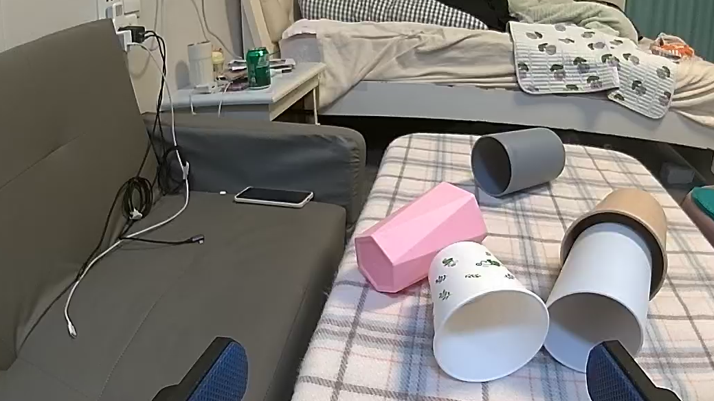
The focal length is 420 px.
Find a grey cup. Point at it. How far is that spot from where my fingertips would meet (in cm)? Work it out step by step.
Where the fingertips would meet: at (415, 333), depth ~ 13.1 cm
Grey cup: at (508, 161), depth ~ 48.8 cm
Ahead = object depth - fingertip depth = 48.8 - 13.1 = 35.7 cm
Right of the fingertips ~ 10.9 cm
Down from the fingertips ~ -10.8 cm
Total distance = sqrt(ahead**2 + right**2 + down**2) = sqrt(35.7**2 + 10.9**2 + (-10.8)**2) = 38.9 cm
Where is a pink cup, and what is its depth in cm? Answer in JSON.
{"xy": [394, 250], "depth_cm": 30.7}
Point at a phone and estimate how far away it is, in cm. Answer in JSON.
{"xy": [253, 195], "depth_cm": 88.0}
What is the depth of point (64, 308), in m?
0.523
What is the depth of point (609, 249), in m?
0.270
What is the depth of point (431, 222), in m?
0.328
